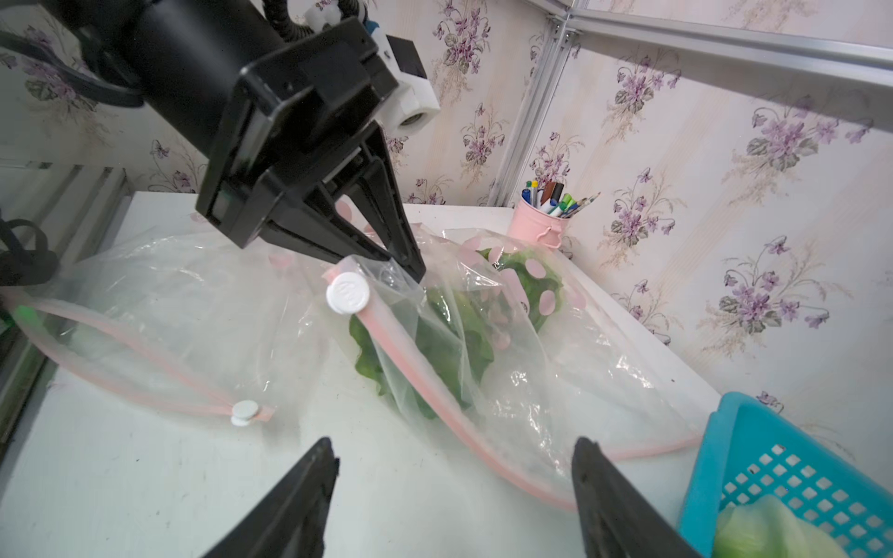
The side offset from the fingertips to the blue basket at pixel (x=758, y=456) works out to 29 centimeters right.
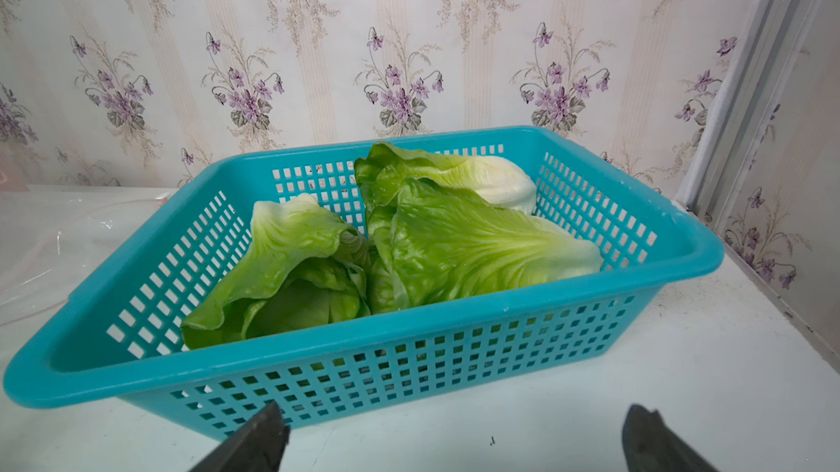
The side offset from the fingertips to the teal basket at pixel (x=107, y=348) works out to 18 centimeters left.
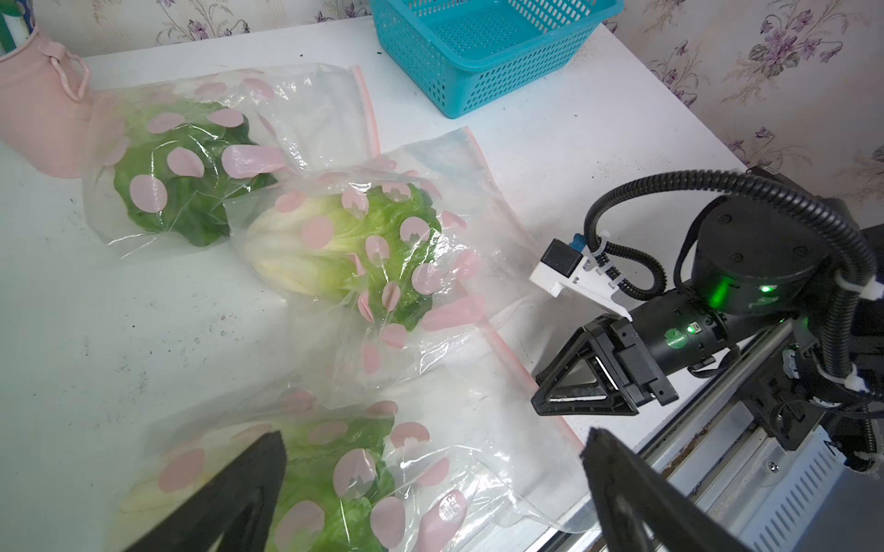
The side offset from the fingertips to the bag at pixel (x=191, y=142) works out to 19 centimeters left.
